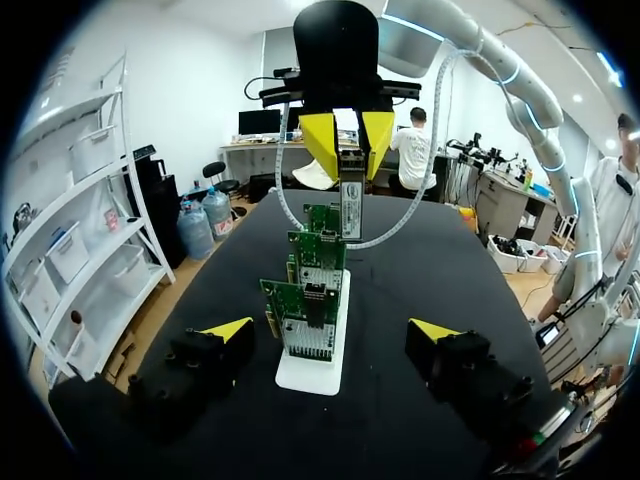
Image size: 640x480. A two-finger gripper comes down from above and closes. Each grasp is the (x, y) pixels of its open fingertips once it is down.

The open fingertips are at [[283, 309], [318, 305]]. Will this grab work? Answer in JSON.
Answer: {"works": false, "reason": "too_narrow"}

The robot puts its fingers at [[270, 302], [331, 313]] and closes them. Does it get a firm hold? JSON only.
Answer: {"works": false, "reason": "too_narrow"}

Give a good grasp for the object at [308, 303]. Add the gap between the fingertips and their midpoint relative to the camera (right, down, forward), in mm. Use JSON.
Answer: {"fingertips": [[254, 313], [346, 299]], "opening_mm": 81, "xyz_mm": [-25, 54, 174]}

